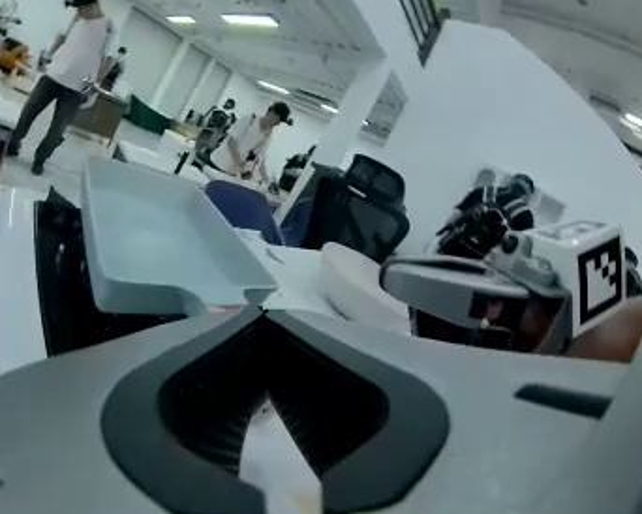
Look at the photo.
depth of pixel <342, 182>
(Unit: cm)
128.3

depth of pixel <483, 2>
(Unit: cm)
348.0

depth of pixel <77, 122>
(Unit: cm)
258.8

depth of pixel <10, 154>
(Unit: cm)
146.0

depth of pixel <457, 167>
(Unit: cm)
294.8

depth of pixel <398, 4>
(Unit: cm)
229.0

